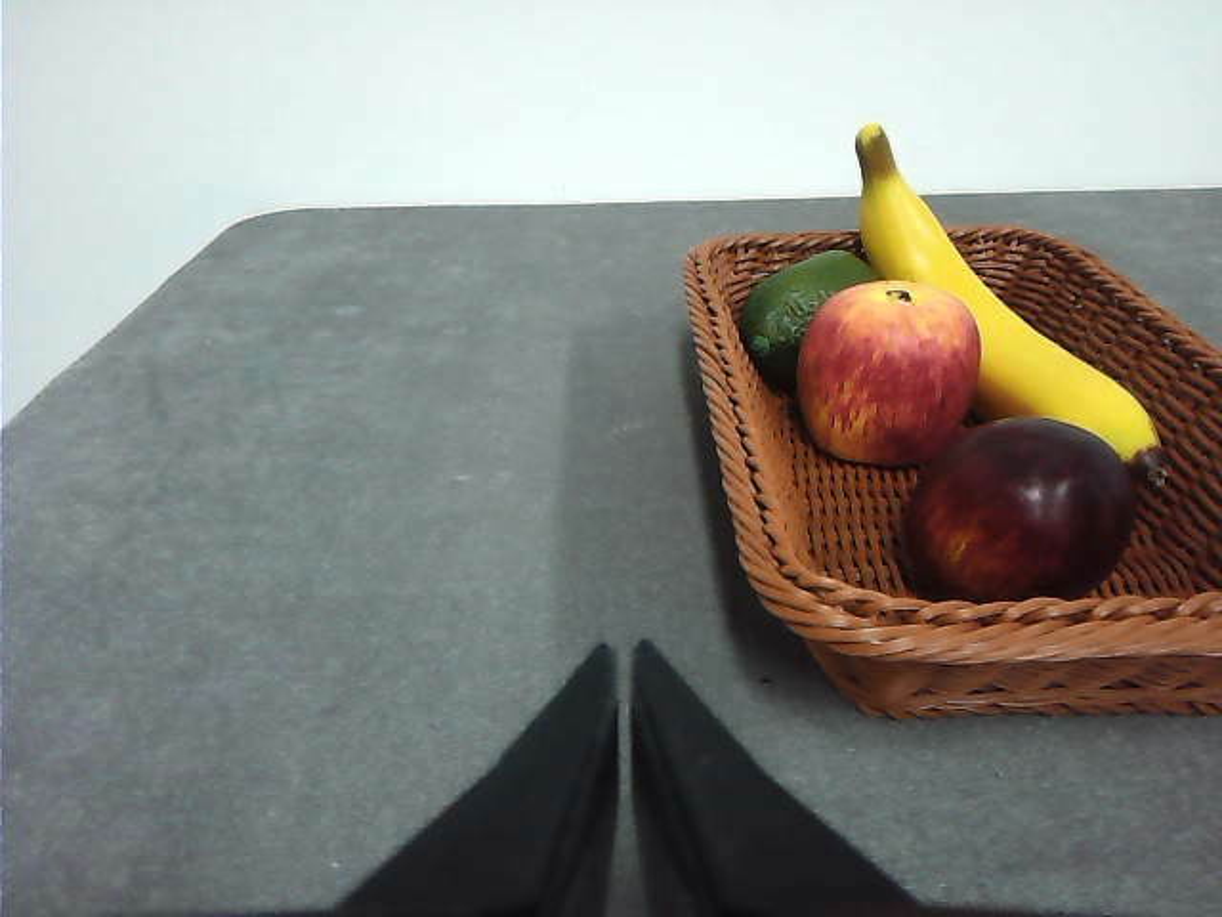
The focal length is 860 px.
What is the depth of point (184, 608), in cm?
30.1
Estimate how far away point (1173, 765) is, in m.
0.245
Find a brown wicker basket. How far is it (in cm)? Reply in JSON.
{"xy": [1135, 644], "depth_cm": 20.5}
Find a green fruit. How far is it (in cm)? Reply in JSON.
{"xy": [783, 304], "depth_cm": 38.5}
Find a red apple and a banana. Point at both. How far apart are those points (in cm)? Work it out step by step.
Red apple: pixel (888, 358), depth: about 31.8 cm
Banana: pixel (1033, 377), depth: about 34.2 cm
Offset across the image: about 6.4 cm
Depth offset = 34.2 - 31.8 = 2.4 cm
Straight-line distance = sqrt(offset across the image^2 + depth offset^2) = sqrt(6.4^2 + 2.4^2) = 6.8 cm
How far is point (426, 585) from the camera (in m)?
0.310
